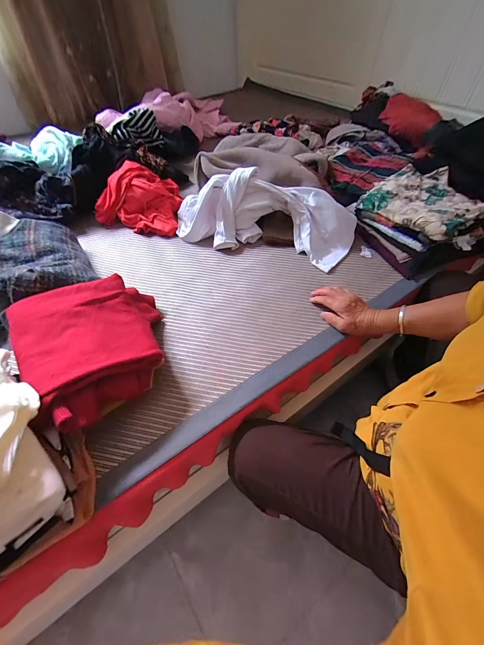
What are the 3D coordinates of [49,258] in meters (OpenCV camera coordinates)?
(-0.412, -0.137, 0.563)

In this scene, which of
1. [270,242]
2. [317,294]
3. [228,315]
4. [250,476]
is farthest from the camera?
[270,242]

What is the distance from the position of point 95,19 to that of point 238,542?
1858 millimetres

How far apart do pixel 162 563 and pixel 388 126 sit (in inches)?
55.81

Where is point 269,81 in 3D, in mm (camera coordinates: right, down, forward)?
(143, -1243, 1361)

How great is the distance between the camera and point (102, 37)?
1.06 m

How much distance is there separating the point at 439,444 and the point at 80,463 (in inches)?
17.24

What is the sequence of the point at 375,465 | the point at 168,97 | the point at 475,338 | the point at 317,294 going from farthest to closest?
the point at 168,97 → the point at 317,294 → the point at 375,465 → the point at 475,338

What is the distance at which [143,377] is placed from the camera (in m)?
0.43

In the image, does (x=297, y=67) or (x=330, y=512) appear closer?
(x=330, y=512)

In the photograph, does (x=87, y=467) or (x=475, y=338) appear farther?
(x=87, y=467)

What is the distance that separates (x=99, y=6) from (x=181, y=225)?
39.09 inches

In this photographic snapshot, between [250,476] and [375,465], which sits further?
[250,476]

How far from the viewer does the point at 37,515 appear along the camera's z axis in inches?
11.61

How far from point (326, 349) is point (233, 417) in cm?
21.9

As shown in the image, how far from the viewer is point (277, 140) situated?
0.94 m

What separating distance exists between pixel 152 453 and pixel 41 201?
0.77m

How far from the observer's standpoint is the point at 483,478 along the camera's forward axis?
174 millimetres

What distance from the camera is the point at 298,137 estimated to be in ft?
3.01

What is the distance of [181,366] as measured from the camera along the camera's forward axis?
0.51 metres

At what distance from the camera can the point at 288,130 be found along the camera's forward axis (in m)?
0.98

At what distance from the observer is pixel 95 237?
2.488 ft

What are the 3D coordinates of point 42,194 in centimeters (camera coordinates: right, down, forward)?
(-56.4, -36.1, 74.4)
